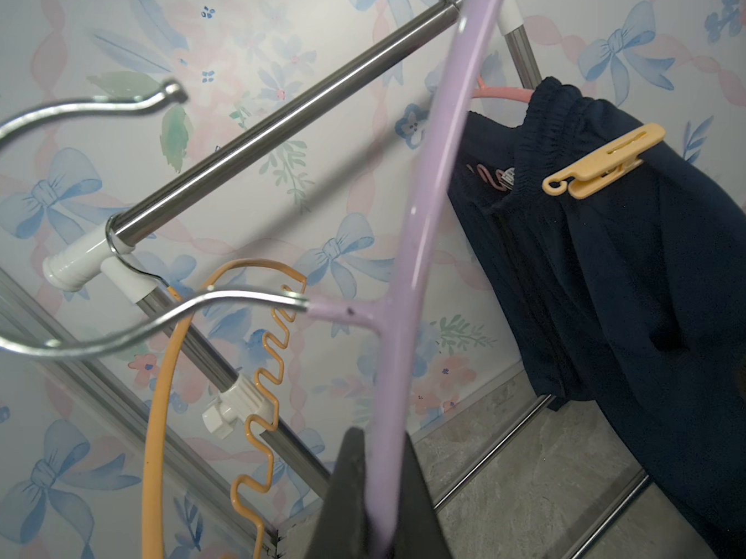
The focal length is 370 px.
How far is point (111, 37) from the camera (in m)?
0.47
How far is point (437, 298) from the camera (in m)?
0.66
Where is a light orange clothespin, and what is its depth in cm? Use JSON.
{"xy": [605, 161], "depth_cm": 22.0}
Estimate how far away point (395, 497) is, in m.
0.07
